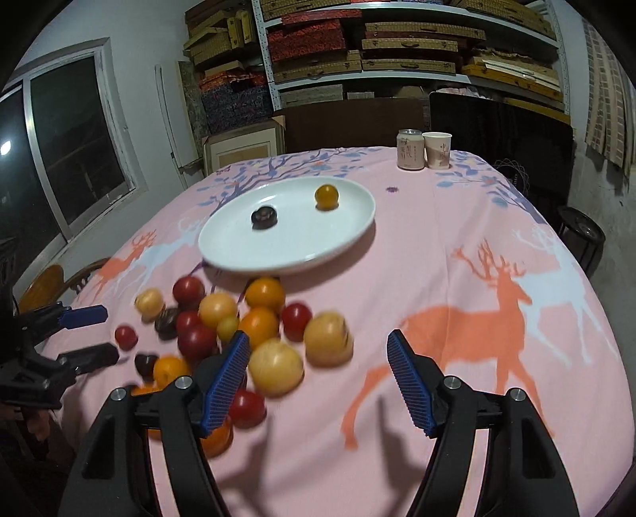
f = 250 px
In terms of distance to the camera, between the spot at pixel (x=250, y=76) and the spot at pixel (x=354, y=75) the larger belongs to the spot at pixel (x=250, y=76).
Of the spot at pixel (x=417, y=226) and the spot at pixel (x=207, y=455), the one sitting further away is the spot at pixel (x=417, y=226).
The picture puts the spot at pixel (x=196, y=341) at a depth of 187mm.
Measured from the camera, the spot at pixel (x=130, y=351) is 218mm away.
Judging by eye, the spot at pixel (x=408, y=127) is 1134mm from the camera.
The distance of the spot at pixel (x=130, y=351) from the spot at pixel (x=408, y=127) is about 1473mm.
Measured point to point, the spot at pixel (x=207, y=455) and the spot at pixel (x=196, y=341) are 99mm apart.
